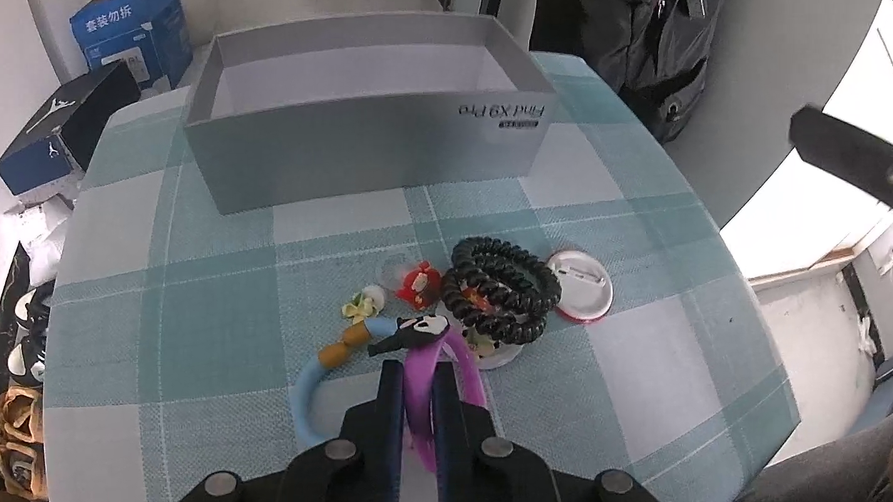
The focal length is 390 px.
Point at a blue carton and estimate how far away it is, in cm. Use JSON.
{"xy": [131, 27], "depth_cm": 67.3}
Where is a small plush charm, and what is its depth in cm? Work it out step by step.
Location: (419, 286)
Edges: (407, 302), (437, 271)
Span in pixels = sqrt((437 - 407)^2 + (302 - 271)^2) = 43 px
Real span ≈ 1.8 cm
Depth = focal length * real span / span in pixels = 390 * 1.8 / 43 = 16.3 cm
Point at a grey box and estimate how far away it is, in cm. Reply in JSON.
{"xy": [350, 103], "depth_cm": 14.8}
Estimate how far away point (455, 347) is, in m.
0.151
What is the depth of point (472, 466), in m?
0.071
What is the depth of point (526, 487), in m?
0.061
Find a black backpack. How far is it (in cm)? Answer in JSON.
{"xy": [645, 38], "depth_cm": 30.0}
